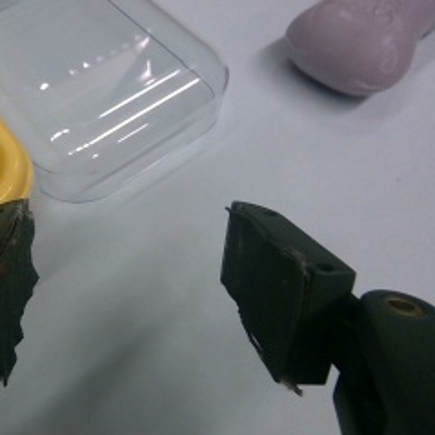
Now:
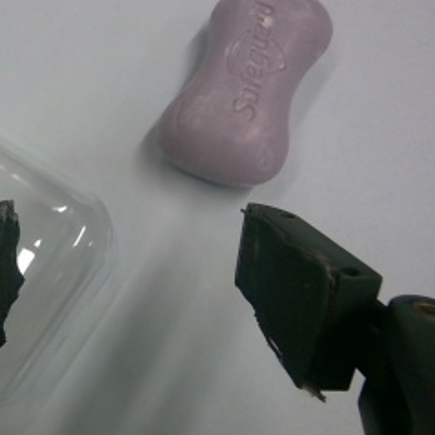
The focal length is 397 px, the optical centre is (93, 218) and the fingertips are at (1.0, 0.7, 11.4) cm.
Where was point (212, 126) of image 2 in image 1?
[348, 21]
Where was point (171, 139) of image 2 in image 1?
[305, 27]
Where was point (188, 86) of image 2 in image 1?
out of view
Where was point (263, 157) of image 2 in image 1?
[388, 58]
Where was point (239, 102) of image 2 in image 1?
[380, 8]
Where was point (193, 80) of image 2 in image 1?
out of view
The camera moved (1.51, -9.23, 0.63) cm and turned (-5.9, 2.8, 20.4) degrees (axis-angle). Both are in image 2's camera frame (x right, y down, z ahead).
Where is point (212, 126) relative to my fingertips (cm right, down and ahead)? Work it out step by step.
In image 1: (348, 21)
Lens distortion: small
Corrected for the turn = (348, 21) rotated by (5.9, -2.8, -20.4) degrees = (244, -105)
Shift in y = -105 - 126 = -231 px
Pixels from centre = -105 - 218 = -323 px
Depth = (focal length * move down - pixels from centre * move ahead) / shift = (397 * (-9.23) - (-323) * 0.63) / (-231) = (-3664.31 - (-203.49)) / (-231) = -3460.82 / (-231) = 15.0 cm
Right of the camera = (x - centre x) * depth / focal length = (212 - 93) * 15.0 / 397 = 4.5 cm
Down from the camera = (y - centre y) * depth / focal length = (126 - 218) * 15.0 / 397 = -3.5 cm
From the fingertips = (right, down, depth) - fingertips = (4.5, -3.5, 15.0) - (1.0, 0.7, 11.4) = (3.5, -4.2, 3.6) cm
Between the fingers? no
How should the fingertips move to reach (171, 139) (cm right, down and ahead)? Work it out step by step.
In image 1: (305, 27)
Lens distortion: small
Corrected for the turn = (305, 27) rotated by (5.9, -2.8, -20.4) degrees = (204, -84)
Shift in y = -84 - 139 = -223 px
Pixels from centre = -84 - 218 = -302 px
Depth = (focal length * move down - pixels from centre * move ahead) / shift = (397 * (-9.23) - (-302) * 0.63) / (-223) = (-3664.31 - (-190.26)) / (-223) = -3474.05 / (-223) = 15.6 cm
Right of the camera = (x - centre x) * depth / focal length = (171 - 93) * 15.6 / 397 = 3.1 cm
Down from the camera = (y - centre y) * depth / focal length = (139 - 218) * 15.6 / 397 = -3.1 cm
From the fingertips = (right, down, depth) - fingertips = (3.1, -3.1, 15.6) - (1.0, 0.7, 11.4) = (2.1, -3.8, 4.2) cm
Between the fingers? no
